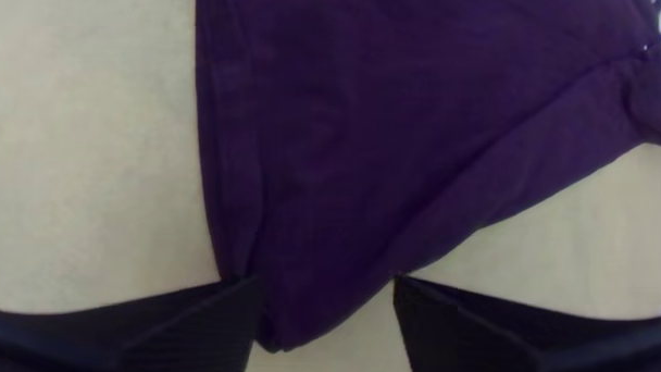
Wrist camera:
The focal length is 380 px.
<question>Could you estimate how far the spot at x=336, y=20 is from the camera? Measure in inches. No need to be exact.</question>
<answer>Roughly 7 inches</answer>
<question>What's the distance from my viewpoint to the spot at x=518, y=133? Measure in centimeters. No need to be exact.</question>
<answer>Roughly 21 centimeters</answer>
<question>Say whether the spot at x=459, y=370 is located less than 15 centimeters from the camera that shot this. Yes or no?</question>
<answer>Yes</answer>
